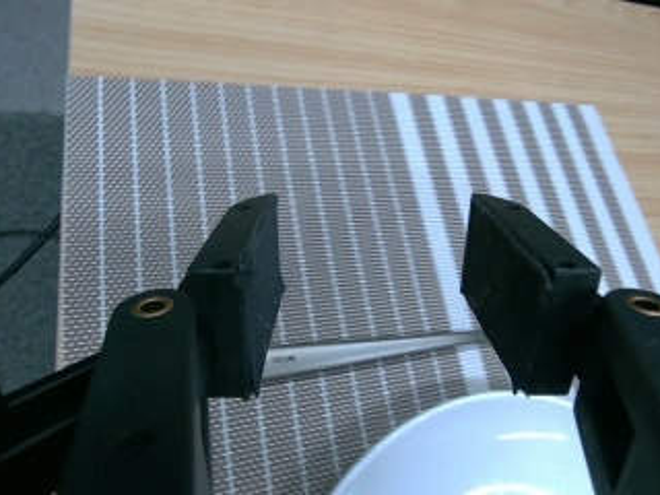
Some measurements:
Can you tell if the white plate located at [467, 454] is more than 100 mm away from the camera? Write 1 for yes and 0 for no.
1
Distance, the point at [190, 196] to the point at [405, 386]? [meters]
0.121
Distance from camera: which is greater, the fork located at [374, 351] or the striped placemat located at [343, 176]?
striped placemat
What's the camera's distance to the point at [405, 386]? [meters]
0.187
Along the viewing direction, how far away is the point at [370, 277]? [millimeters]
201
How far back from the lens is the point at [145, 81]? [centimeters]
20.8
